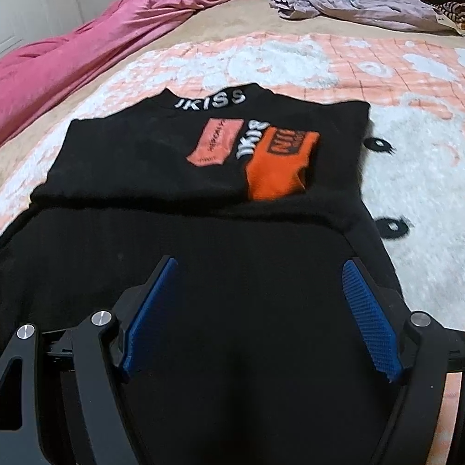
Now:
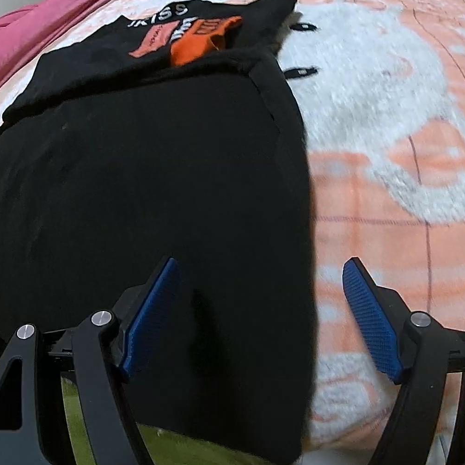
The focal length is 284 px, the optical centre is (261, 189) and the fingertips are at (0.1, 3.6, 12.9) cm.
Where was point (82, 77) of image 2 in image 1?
[134, 187]
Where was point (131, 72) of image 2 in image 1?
[200, 200]
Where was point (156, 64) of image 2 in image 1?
[231, 196]
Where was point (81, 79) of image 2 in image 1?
[133, 191]
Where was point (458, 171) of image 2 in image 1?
out of view
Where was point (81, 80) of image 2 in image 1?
[133, 191]
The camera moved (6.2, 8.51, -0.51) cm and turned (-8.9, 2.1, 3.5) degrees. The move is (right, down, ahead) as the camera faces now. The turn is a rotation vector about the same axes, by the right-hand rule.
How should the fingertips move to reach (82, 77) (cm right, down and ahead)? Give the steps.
Same point in image 1: (134, 187)
Lens distortion: too large to triangulate
Depth ~ 23.5 cm
Right of the camera ~ -18.5 cm
Down from the camera ~ -11.7 cm
From the fingertips = (right, down, depth) - fingertips = (-18.5, -11.7, 23.5) - (0.1, 3.6, 12.9) = (-18.6, -15.3, 10.6) cm
Would closing now pinch that exact spot? no
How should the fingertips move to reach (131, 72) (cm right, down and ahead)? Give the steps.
Same point in image 1: (200, 200)
Lens distortion: too large to triangulate
Depth ~ 22.5 cm
Right of the camera ~ -11.9 cm
Down from the camera ~ -10.7 cm
From the fingertips = (right, down, depth) - fingertips = (-11.9, -10.7, 22.5) - (0.1, 3.6, 12.9) = (-12.0, -14.3, 9.6) cm
Would closing now pinch that exact spot? no
